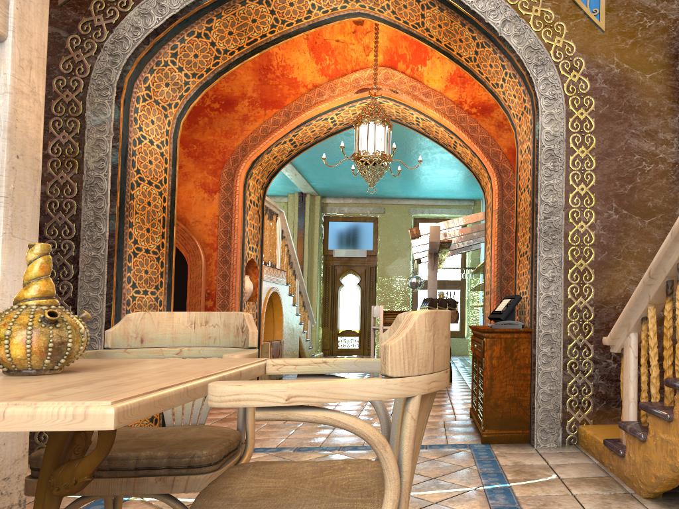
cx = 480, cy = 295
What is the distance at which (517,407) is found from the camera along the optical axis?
16.7 feet

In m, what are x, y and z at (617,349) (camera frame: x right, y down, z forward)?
(1.06, 0.41, 4.20)

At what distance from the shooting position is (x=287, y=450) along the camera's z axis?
15.8 feet

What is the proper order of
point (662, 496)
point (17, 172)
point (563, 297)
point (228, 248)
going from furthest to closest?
point (228, 248) > point (563, 297) > point (662, 496) > point (17, 172)

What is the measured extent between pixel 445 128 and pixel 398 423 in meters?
7.12

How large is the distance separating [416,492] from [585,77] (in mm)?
3844

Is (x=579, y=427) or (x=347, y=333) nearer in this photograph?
(x=579, y=427)

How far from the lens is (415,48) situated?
26.0 ft

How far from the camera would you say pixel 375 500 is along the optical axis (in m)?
1.50

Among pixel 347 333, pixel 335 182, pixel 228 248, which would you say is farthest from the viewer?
pixel 347 333

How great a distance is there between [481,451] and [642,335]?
179cm

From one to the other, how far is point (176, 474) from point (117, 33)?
438 cm

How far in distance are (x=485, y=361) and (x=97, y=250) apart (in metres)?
3.40

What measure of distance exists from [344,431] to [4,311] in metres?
4.39

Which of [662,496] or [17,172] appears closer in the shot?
[17,172]

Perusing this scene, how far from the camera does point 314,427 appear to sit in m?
5.82

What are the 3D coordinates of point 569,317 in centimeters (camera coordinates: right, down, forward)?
(84, 20, 507)

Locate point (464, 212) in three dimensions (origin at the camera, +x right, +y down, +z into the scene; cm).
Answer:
(-36, -234, 1603)

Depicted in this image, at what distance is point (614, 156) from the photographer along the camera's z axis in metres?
5.17

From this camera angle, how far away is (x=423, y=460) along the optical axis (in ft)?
14.7

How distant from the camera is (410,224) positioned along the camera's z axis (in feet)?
52.3

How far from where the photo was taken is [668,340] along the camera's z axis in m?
3.40
